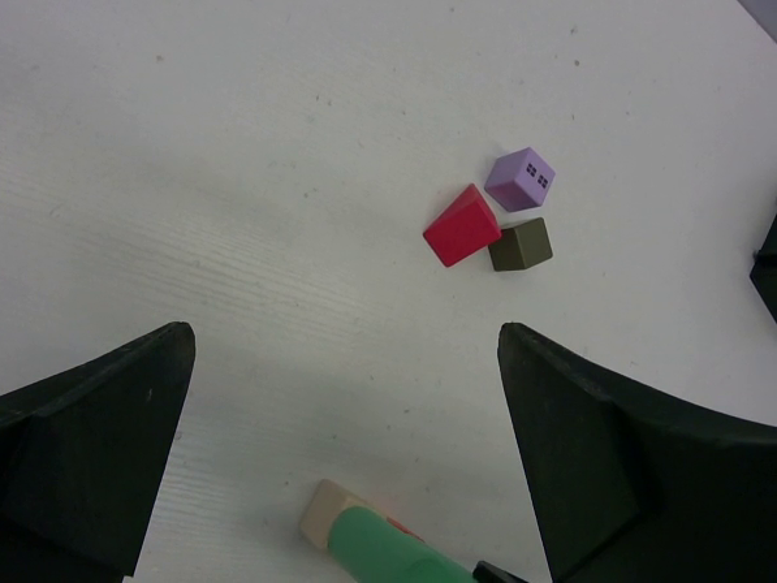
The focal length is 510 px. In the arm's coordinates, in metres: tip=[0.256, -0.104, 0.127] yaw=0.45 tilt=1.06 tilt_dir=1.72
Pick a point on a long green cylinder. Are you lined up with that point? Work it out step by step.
Long green cylinder: at (374, 551)
Spot straight below the gripper: (232, 353)
Gap right in the image ≈ 0.050 m
Gap up in the image ≈ -0.085 m
Image right, in the arm's axes = (cos(yaw), sin(yaw)) = (cos(0.45), sin(0.45)) = (0.900, 0.435)
Image up, in the arm's axes = (-sin(yaw), cos(yaw)) = (-0.435, 0.900)
Move = gap right · image right + gap up · image up = 0.050 · (0.900, 0.435) + (-0.085) · (-0.435, 0.900) = (0.082, -0.055) m
Goal = tip + move = (0.256, -0.104) + (0.082, -0.055) = (0.338, -0.159) m
Length of the move = √(0.082² + (-0.055)²) = 0.099 m
Lined up (within 0.02 m)? 0.099 ≥ 0.02, so no
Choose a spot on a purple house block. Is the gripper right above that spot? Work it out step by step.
Purple house block: at (521, 178)
Spot straight below the gripper: (232, 353)
Gap right in the image ≈ 0.175 m
Gap up in the image ≈ 0.112 m
Image right, in the arm's axes = (cos(yaw), sin(yaw)) = (cos(0.45), sin(0.45)) = (0.900, 0.435)
Image up, in the arm's axes = (-sin(yaw), cos(yaw)) = (-0.435, 0.900)
Move = gap right · image right + gap up · image up = 0.175 · (0.900, 0.435) + 0.112 · (-0.435, 0.900) = (0.109, 0.177) m
Goal = tip + move = (0.256, -0.104) + (0.109, 0.177) = (0.365, 0.073) m
Length of the move = √(0.109² + 0.177²) = 0.208 m
Lined up (within 0.02 m)? 0.208 ≥ 0.02, so no
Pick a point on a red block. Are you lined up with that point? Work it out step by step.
Red block: at (466, 228)
Spot straight below the gripper: (232, 353)
Gap right in the image ≈ 0.138 m
Gap up in the image ≈ 0.077 m
Image right, in the arm's axes = (cos(yaw), sin(yaw)) = (cos(0.45), sin(0.45)) = (0.900, 0.435)
Image up, in the arm's axes = (-sin(yaw), cos(yaw)) = (-0.435, 0.900)
Move = gap right · image right + gap up · image up = 0.138 · (0.900, 0.435) + 0.077 · (-0.435, 0.900) = (0.091, 0.129) m
Goal = tip + move = (0.256, -0.104) + (0.091, 0.129) = (0.347, 0.025) m
Length of the move = √(0.091² + 0.129²) = 0.158 m
Lined up (within 0.02 m)? 0.158 ≥ 0.02, so no
